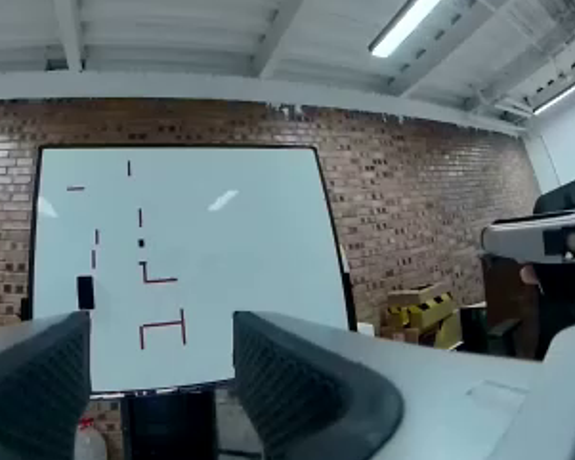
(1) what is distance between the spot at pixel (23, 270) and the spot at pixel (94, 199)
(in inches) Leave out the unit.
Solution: 35.6
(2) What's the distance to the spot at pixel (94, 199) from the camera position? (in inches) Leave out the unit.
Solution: 32.9
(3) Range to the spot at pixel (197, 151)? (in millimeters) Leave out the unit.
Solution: 1073
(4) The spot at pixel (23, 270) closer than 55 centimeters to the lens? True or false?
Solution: false
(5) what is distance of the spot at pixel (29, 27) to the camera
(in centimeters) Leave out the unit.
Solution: 108.4
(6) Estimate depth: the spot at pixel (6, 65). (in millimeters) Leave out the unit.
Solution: 1264
